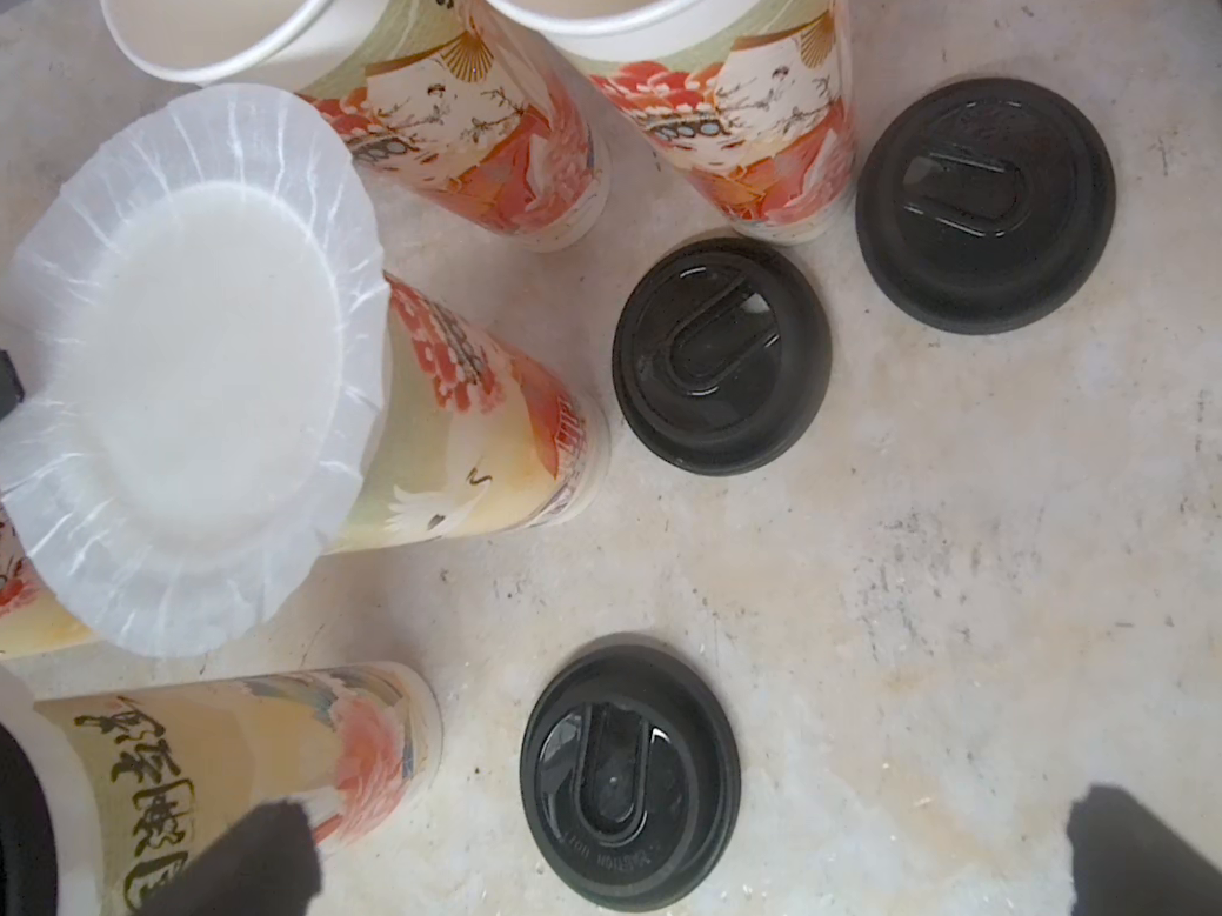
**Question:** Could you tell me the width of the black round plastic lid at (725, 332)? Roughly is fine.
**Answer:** around 3 inches

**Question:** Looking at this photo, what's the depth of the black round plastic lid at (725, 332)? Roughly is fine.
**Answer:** around 12 inches

